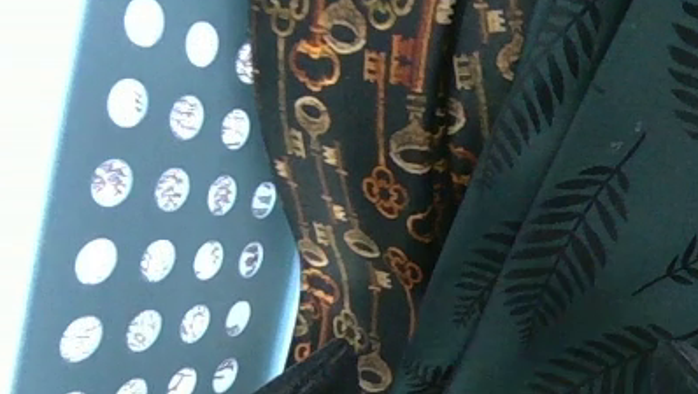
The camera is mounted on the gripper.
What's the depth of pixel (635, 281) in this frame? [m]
0.135 m

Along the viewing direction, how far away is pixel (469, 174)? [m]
0.148 m

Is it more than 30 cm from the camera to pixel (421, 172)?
no

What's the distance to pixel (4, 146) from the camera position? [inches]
10.1 in

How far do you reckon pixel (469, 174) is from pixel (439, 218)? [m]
0.011 m

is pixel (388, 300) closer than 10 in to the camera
yes

